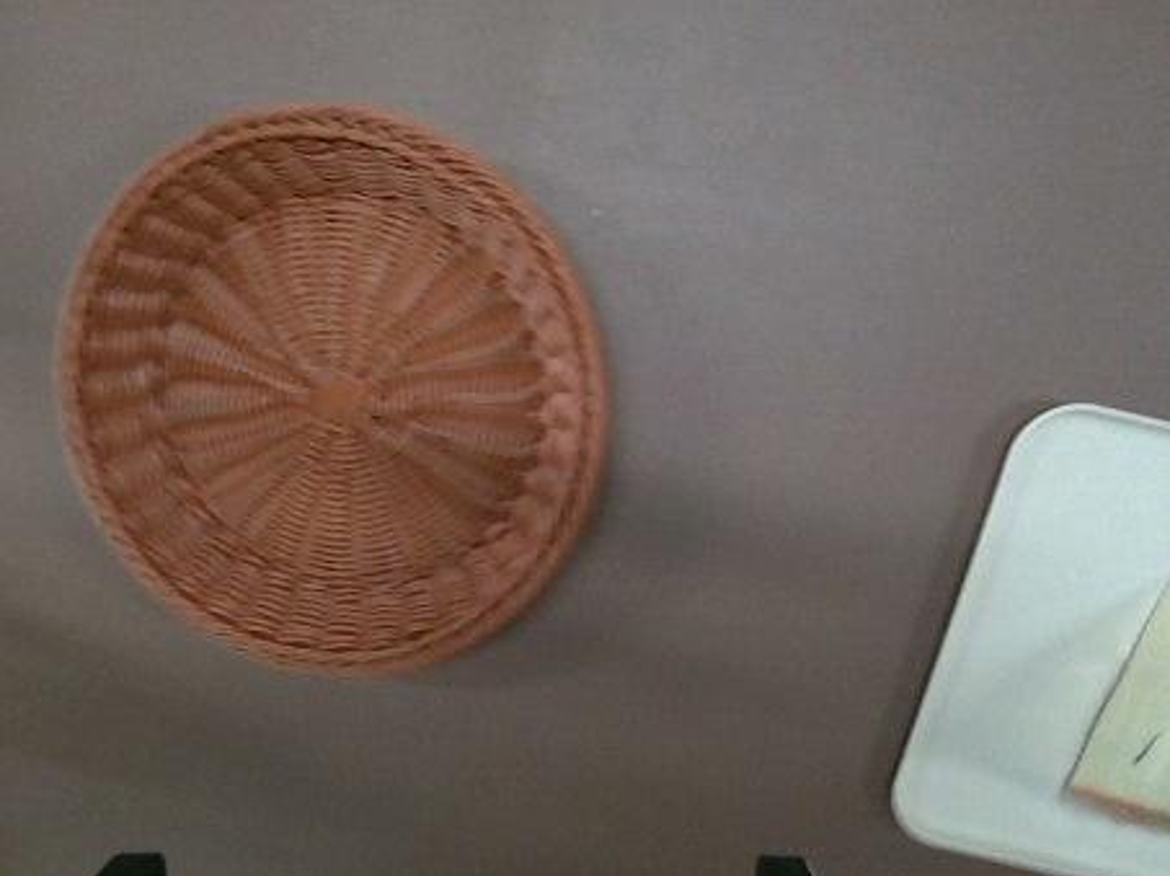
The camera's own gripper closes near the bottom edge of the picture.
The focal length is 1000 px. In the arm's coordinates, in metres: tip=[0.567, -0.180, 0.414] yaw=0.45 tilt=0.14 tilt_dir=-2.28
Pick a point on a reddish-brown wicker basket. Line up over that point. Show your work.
Reddish-brown wicker basket: pixel (334, 381)
Where the gripper would land: (609, 482)
Gap right in the image ≈ -0.152 m
Gap up in the image ≈ 0.058 m
Image right, in the arm's axes = (cos(yaw), sin(yaw)) = (cos(0.45), sin(0.45)) = (0.900, 0.435)
Image up, in the arm's axes = (-sin(yaw), cos(yaw)) = (-0.435, 0.900)
Move = gap right × image right + gap up × image up = -0.152 × (0.900, 0.435) + 0.058 × (-0.435, 0.900) = (-0.162, -0.014) m
Target = tip + move = (0.567, -0.180) + (-0.162, -0.014) = (0.405, -0.194) m
Length of the move = √((-0.162)² + (-0.014)²) = 0.163 m
Already lined up (within 0.02 m)? 0.163 ≥ 0.02, so no
